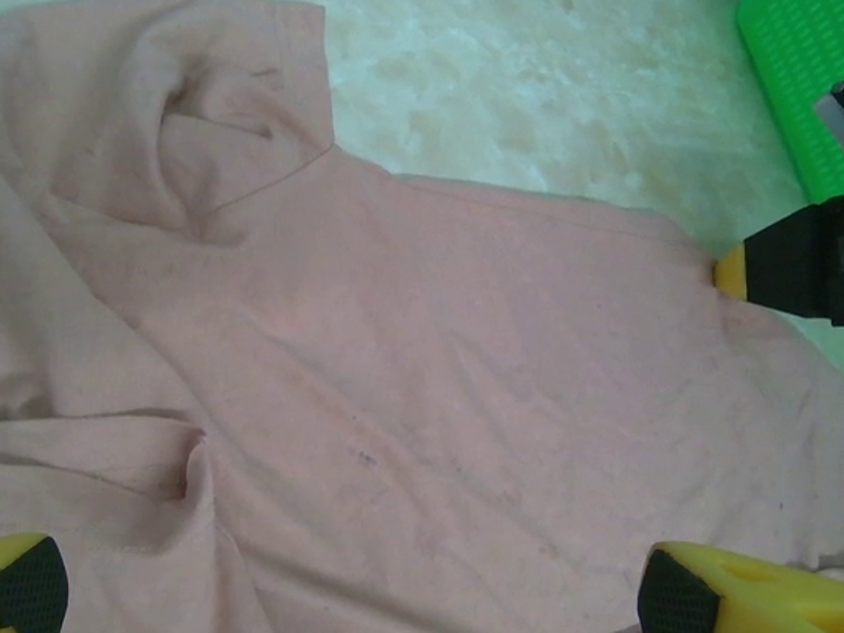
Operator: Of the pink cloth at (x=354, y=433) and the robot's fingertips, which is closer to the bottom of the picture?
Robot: The robot's fingertips
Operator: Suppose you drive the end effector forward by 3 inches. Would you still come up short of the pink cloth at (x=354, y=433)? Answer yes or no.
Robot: Yes
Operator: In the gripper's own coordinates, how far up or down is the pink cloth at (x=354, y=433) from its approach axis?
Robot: Down: 3.1 inches
